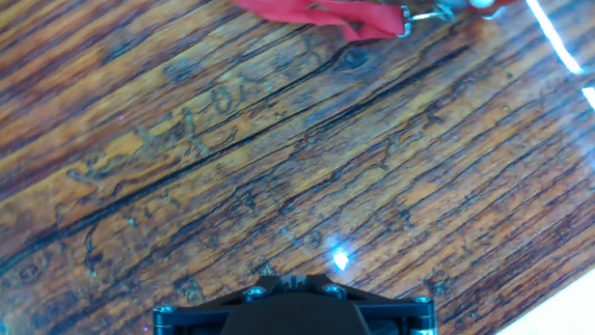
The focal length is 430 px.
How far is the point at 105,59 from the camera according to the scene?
0.431 metres

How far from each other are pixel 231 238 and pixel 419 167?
0.671 ft

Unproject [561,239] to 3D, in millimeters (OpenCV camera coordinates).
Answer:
(275, 75, 455)

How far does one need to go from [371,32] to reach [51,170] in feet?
1.126

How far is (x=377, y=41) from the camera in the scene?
1.442ft

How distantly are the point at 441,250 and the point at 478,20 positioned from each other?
23.6 centimetres

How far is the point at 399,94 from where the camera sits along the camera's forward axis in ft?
1.454

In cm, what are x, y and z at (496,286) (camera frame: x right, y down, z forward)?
(20.7, 12.3, 45.4)

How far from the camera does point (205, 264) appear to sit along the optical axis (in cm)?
44.2

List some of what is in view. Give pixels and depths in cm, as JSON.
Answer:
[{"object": "metal clip", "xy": [422, 14], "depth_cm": 42.8}, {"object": "strap", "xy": [312, 13], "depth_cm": 42.1}]

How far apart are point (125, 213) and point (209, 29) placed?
7.94 inches

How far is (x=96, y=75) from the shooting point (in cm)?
43.1

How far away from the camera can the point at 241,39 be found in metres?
0.435

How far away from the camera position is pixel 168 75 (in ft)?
1.424

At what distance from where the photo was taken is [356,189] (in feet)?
1.462
